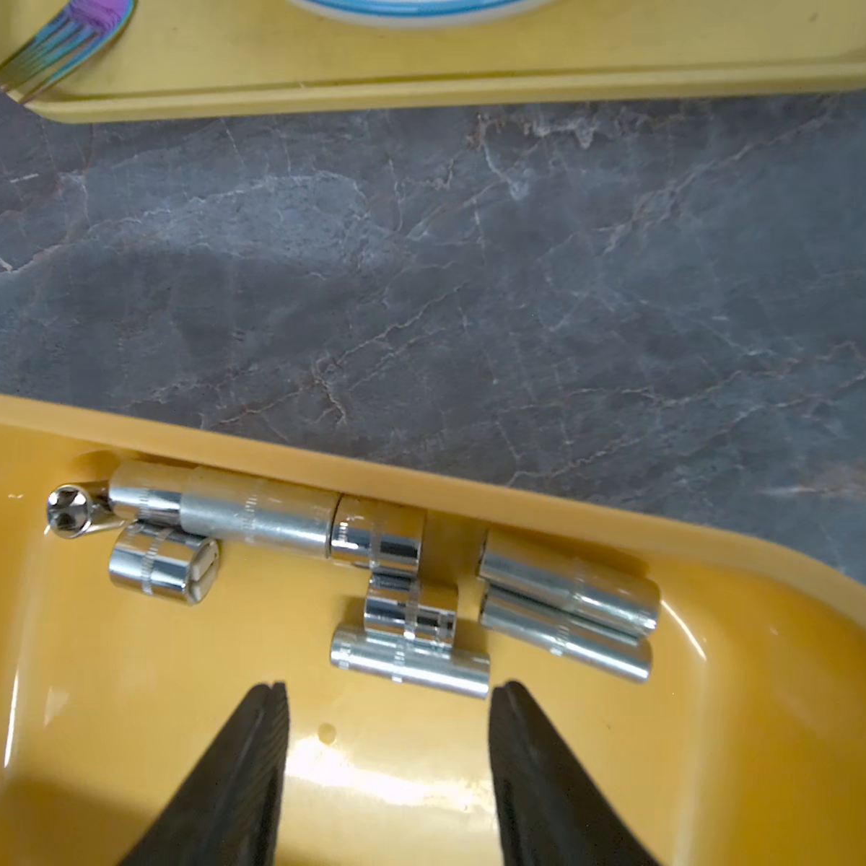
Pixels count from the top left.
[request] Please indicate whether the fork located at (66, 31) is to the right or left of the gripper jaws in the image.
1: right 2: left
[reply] 2: left
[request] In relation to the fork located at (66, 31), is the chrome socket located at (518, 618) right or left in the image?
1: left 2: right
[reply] 2: right
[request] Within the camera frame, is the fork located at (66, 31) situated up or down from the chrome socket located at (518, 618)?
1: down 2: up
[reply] 2: up
